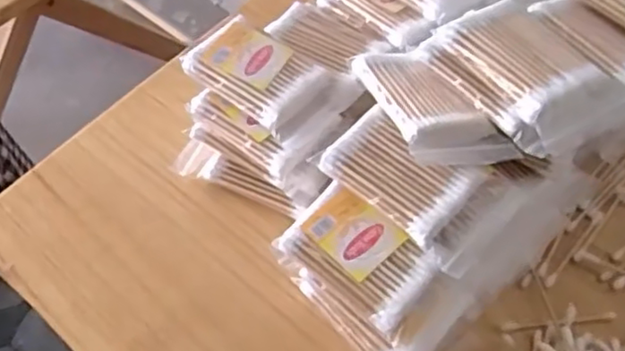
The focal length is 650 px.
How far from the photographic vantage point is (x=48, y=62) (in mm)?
1212

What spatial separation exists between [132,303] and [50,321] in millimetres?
48

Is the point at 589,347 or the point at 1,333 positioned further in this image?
the point at 589,347

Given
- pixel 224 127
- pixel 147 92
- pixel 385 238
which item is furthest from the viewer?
pixel 147 92

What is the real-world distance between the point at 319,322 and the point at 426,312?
0.073 metres

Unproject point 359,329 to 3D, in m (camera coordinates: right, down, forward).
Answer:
(0.023, 0.079, 0.343)

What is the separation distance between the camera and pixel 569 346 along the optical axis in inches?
15.00

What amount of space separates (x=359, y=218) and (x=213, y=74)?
116mm

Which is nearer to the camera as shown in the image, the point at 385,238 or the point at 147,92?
the point at 385,238

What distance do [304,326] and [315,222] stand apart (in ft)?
0.235

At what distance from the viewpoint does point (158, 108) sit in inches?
17.72

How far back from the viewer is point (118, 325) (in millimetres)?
365

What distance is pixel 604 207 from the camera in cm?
45.5

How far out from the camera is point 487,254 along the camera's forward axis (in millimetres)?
352

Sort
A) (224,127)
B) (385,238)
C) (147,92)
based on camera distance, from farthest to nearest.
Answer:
(147,92) → (224,127) → (385,238)

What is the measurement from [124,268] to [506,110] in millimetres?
234

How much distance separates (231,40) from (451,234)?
167 mm

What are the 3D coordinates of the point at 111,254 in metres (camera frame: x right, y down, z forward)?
(-0.123, 0.049, 0.387)

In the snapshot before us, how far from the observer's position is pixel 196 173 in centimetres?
41.7

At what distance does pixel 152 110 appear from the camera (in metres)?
0.449

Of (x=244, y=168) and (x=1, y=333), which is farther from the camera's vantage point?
(x=244, y=168)

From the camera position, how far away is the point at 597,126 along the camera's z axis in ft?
1.147

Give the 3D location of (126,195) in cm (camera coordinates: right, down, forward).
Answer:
(-12.0, 1.3, 40.9)
